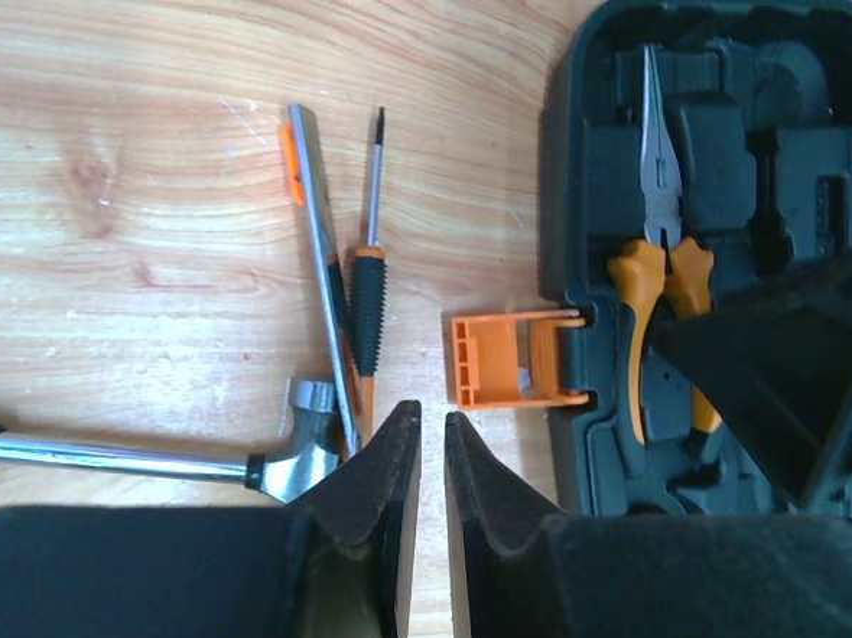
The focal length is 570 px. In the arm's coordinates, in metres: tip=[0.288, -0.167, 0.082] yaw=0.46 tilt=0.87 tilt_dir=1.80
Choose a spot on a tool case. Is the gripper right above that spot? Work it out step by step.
Tool case: at (773, 85)
Going straight down, the gripper lands at: (385, 393)
Gap right in the picture ≈ 0.158 m
Gap up in the picture ≈ 0.129 m
Picture right, in the arm's axes = (cos(yaw), sin(yaw)) = (cos(0.46), sin(0.46)) = (0.896, 0.444)
Picture up, in the arm's axes = (-sin(yaw), cos(yaw)) = (-0.444, 0.896)
Move = gap right · picture right + gap up · picture up = 0.158 · (0.896, 0.444) + 0.129 · (-0.444, 0.896) = (0.084, 0.186) m
New position = tip + move = (0.288, -0.167) + (0.084, 0.186) = (0.372, 0.019) m
Distance to move = √(0.084² + 0.186²) = 0.204 m
Lined up (within 0.02 m)? 0.204 ≥ 0.02, so no
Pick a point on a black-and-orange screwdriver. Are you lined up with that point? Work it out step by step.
Black-and-orange screwdriver: at (368, 273)
Going straight down, the gripper lands at: (385, 393)
Gap right in the picture ≈ -0.010 m
Gap up in the picture ≈ 0.044 m
Picture right, in the arm's axes = (cos(yaw), sin(yaw)) = (cos(0.46), sin(0.46)) = (0.896, 0.444)
Picture up, in the arm's axes = (-sin(yaw), cos(yaw)) = (-0.444, 0.896)
Move = gap right · picture right + gap up · picture up = -0.010 · (0.896, 0.444) + 0.044 · (-0.444, 0.896) = (-0.028, 0.035) m
New position = tip + move = (0.288, -0.167) + (-0.028, 0.035) = (0.260, -0.132) m
Distance to move = √((-0.028)² + 0.035²) = 0.045 m
Lined up (within 0.02 m)? 0.045 ≥ 0.02, so no
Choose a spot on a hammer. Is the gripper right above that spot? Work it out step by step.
Hammer: at (282, 475)
Going straight down, the gripper lands at: (385, 393)
Gap right in the picture ≈ -0.038 m
Gap up in the picture ≈ -0.027 m
Picture right, in the arm's axes = (cos(yaw), sin(yaw)) = (cos(0.46), sin(0.46)) = (0.896, 0.444)
Picture up, in the arm's axes = (-sin(yaw), cos(yaw)) = (-0.444, 0.896)
Move = gap right · picture right + gap up · picture up = -0.038 · (0.896, 0.444) + (-0.027) · (-0.444, 0.896) = (-0.022, -0.041) m
New position = tip + move = (0.288, -0.167) + (-0.022, -0.041) = (0.266, -0.208) m
Distance to move = √((-0.022)² + (-0.041)²) = 0.047 m
Lined up (within 0.02 m)? 0.047 ≥ 0.02, so no
